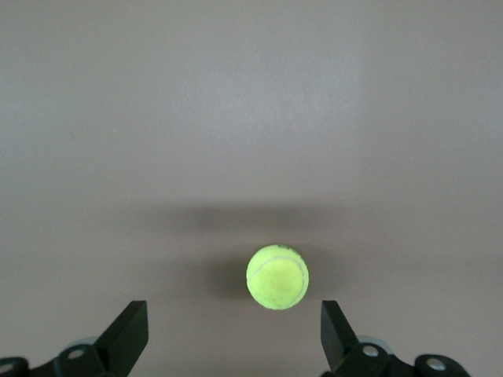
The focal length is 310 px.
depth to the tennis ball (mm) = 303
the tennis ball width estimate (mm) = 63
